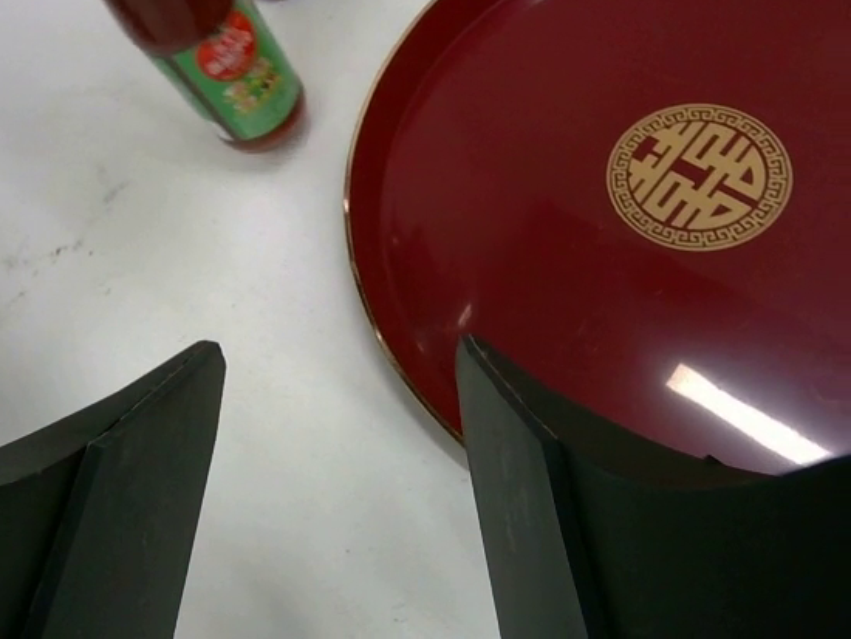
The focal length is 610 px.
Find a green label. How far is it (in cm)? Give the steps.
Pixel: (237, 78)
Edge pixels: (195, 108), (278, 46)
Apparent size = sqrt((278 - 195)^2 + (108 - 46)^2) = 104 px
Actual size ≈ 4.8 cm
Distance from the camera = focal length * actual size / apparent size = 610 * 4.8 / 104 = 28.2 cm
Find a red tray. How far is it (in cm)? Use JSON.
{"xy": [598, 181], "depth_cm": 27.1}
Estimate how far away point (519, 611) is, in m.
0.094
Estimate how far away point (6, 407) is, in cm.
34.4
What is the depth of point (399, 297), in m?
0.282
